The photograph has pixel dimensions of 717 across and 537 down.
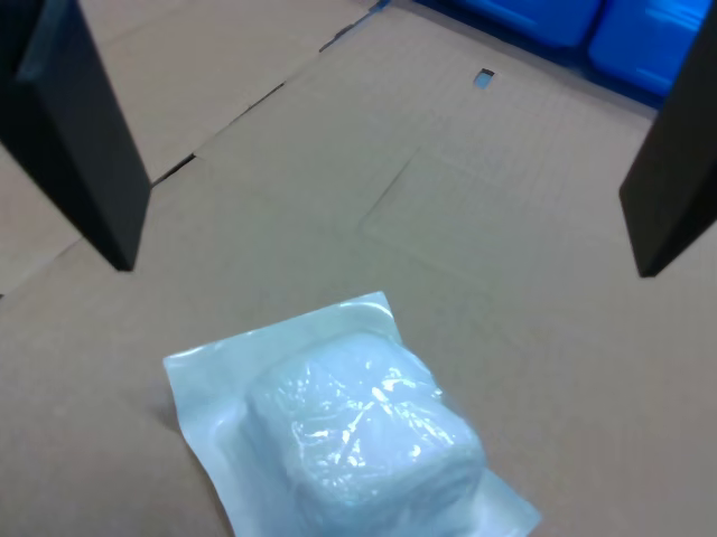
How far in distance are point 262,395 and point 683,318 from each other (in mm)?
195

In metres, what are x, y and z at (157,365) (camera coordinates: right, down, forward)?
(-0.058, 0.028, 0.197)

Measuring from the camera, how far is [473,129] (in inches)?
14.08

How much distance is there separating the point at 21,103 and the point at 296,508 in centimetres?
10.4

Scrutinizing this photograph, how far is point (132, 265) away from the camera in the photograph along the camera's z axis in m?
0.11

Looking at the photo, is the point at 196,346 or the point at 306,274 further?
the point at 306,274

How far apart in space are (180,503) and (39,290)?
0.08 meters

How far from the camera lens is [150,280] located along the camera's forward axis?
221 mm

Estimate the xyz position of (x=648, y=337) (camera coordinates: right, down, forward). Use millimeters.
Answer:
(110, 27, 269)

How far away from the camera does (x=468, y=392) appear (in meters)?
0.22

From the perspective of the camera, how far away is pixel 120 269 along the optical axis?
11.0 cm

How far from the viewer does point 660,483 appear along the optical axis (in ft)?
0.71

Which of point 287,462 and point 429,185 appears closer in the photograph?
point 287,462

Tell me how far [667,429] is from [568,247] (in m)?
0.09

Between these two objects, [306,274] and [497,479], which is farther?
[306,274]

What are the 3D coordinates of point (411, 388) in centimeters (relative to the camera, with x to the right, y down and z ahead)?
(1.2, 3.0, 17.0)

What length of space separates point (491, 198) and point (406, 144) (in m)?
0.05

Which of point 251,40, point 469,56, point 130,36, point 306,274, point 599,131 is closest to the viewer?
point 306,274

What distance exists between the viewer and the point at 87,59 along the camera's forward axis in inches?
3.72

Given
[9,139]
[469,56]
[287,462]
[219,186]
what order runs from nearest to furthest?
[9,139] < [287,462] < [219,186] < [469,56]

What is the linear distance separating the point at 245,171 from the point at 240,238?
41 millimetres

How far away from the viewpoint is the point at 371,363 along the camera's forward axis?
0.571ft

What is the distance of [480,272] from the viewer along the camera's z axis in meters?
0.27
